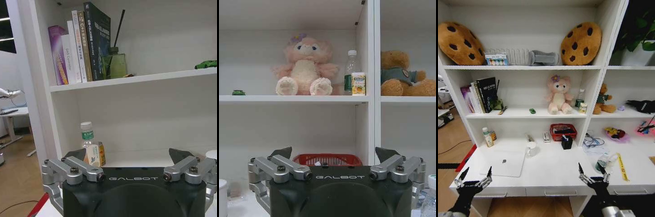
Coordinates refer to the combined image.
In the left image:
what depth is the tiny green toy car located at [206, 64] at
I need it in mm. The z-distance from the camera to the tiny green toy car located at [206, 64] is 556 mm.
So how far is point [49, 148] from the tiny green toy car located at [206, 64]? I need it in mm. The distance of point [49, 148] from the tiny green toy car located at [206, 64] is about 798 mm.
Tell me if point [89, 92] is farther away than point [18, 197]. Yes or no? No
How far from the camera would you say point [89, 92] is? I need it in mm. The estimated depth of point [89, 92] from the camera is 832 mm.
